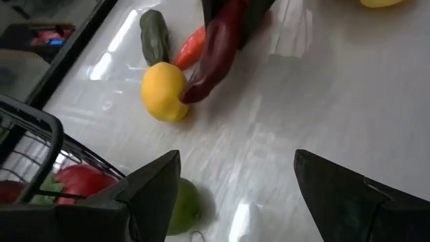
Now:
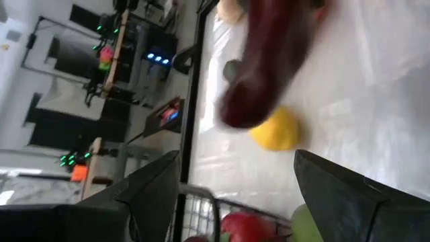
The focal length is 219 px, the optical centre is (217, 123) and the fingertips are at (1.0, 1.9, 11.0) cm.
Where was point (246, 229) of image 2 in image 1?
[89, 185]
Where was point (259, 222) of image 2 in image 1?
[107, 182]
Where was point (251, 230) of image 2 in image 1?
[95, 187]
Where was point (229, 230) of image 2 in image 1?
[65, 182]
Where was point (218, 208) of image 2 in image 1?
[58, 149]
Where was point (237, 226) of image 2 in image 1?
[79, 180]
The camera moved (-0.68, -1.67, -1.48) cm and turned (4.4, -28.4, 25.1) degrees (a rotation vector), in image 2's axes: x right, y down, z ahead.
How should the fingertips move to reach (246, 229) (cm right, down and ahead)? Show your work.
Match in image 1: (89, 185)
Lens distortion: small
Corrected for the turn = (89, 185) rotated by (-4.4, 28.4, -25.1) degrees = (242, 218)
Shift in y = 218 - 229 = -11 px
Pixels from centre = 218 - 123 = 95 px
Depth = (focal length · move down - pixels from centre · move ahead) / shift = (219 · (-1.67) - 95 · (-1.48)) / (-11) = (-365.73 - (-140.6)) / (-11) = -225.13 / (-11) = 20.5 cm
Right of the camera ≈ 2.8 cm
Down from the camera ≈ 10.1 cm
From the fingertips = (right, down, depth) - fingertips = (2.8, 10.1, 20.5) - (1.0, 1.9, 11.0) = (1.8, 8.2, 9.5) cm
Would closing now pinch that exact spot? no
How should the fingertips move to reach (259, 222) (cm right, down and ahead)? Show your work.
Match in image 1: (107, 182)
Lens distortion: small
Corrected for the turn = (107, 182) rotated by (-4.4, 28.4, -25.1) degrees = (255, 211)
Shift in y = 211 - 222 = -11 px
Pixels from centre = 211 - 123 = 88 px
Depth = (focal length · move down - pixels from centre · move ahead) / shift = (219 · (-1.67) - 88 · (-1.48)) / (-11) = (-365.73 - (-130.24)) / (-11) = -235.49 / (-11) = 21.4 cm
Right of the camera ≈ 4.1 cm
Down from the camera ≈ 9.9 cm
From the fingertips = (right, down, depth) - fingertips = (4.1, 9.9, 21.4) - (1.0, 1.9, 11.0) = (3.1, 8.0, 10.4) cm
Would closing now pinch that exact spot? no
